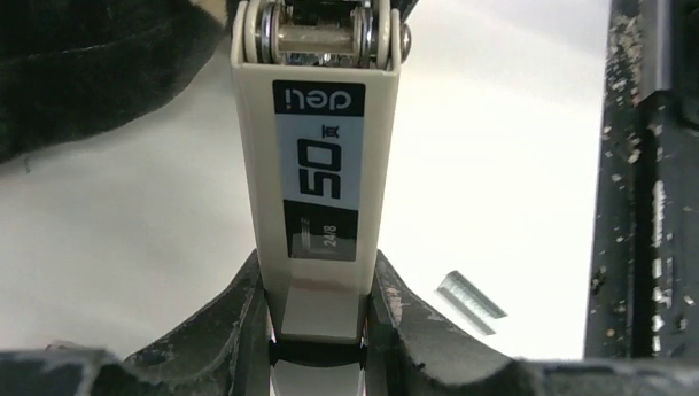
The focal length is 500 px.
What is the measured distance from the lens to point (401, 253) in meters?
0.27

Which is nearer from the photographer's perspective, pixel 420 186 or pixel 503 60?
pixel 420 186

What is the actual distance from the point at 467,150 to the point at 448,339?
0.769 feet

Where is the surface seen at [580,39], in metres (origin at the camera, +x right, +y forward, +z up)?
(0.167, 0.366, 0.115)

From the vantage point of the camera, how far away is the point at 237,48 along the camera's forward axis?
77 millimetres

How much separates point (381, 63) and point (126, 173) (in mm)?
208

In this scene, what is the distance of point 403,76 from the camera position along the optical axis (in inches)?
12.34

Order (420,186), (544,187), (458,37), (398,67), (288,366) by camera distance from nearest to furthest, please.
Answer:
(398,67) < (288,366) < (420,186) < (544,187) < (458,37)

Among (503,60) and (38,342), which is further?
(503,60)

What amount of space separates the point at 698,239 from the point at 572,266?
9.5 cm

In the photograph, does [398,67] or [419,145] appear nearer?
[398,67]

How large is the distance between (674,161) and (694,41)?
0.11 meters

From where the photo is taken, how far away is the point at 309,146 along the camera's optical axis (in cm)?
8.5

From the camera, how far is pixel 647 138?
34.8cm

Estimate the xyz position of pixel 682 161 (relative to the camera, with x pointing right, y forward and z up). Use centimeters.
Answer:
(22.2, 33.9, 2.5)

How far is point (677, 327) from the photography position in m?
0.29

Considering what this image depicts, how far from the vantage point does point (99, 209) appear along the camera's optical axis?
0.782 feet

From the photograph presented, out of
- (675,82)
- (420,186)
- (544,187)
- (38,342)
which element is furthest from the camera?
(675,82)

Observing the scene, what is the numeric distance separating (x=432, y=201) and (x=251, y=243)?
0.343ft

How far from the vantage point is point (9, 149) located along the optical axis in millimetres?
207

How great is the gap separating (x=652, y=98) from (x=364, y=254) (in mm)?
343

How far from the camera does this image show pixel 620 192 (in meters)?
0.33

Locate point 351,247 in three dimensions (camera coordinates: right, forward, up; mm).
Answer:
(0, 102, -10)
